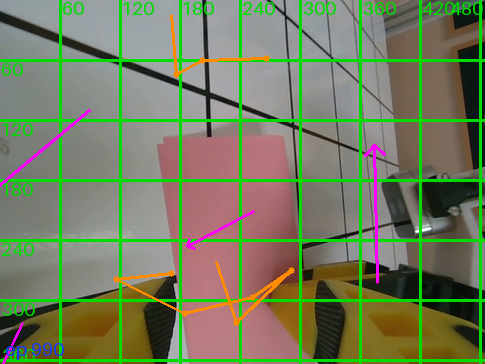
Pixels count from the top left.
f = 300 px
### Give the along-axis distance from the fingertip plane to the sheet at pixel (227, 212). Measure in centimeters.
7.8

